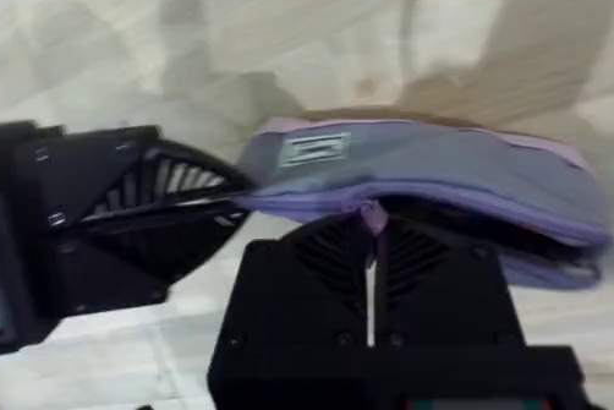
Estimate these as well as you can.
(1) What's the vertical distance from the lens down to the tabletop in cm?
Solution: approx. 29.3 cm
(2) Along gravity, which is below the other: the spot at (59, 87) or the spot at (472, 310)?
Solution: the spot at (59, 87)
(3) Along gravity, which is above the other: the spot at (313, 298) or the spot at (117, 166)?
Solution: the spot at (313, 298)
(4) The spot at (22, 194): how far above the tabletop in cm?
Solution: approx. 15.8 cm
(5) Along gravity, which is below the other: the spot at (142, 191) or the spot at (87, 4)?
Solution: the spot at (87, 4)
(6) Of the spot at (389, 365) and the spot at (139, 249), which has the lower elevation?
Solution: the spot at (139, 249)
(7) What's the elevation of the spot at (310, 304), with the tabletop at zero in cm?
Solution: approx. 21.2 cm
